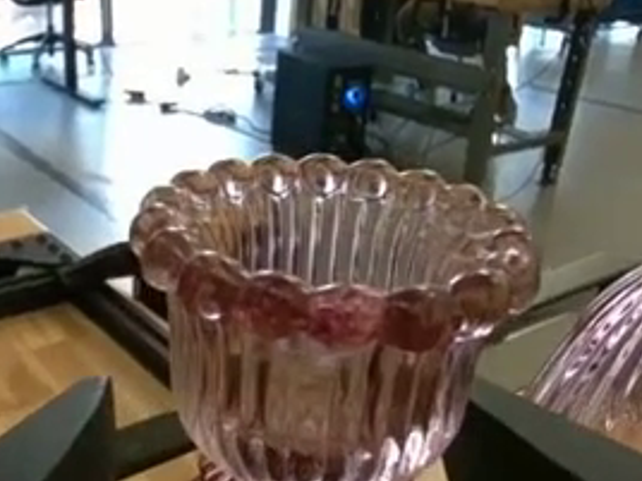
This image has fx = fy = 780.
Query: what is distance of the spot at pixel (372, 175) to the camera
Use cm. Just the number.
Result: 9.7
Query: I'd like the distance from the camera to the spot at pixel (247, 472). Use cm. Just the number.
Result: 7.4
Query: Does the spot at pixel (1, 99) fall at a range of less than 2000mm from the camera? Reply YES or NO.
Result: NO
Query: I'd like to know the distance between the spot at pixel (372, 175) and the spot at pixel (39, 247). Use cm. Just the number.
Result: 51.7
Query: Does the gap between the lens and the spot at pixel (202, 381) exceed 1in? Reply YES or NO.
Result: YES
